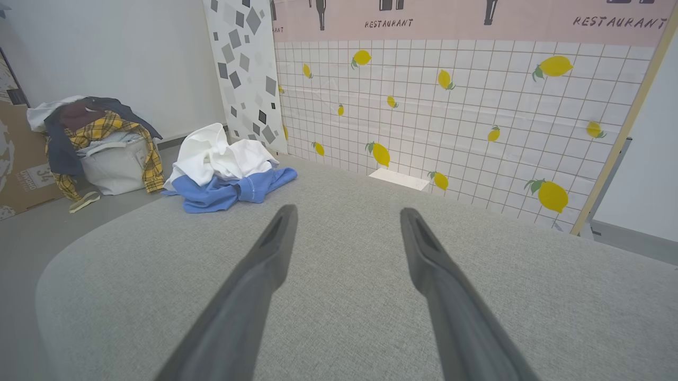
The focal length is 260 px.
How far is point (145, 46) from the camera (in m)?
1.471
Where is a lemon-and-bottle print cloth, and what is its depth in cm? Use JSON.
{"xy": [112, 123], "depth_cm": 112.7}
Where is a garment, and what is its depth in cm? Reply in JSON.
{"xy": [208, 159], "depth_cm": 45.8}
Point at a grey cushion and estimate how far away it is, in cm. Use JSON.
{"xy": [580, 297], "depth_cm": 27.0}
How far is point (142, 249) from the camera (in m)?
0.366
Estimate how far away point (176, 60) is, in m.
1.623
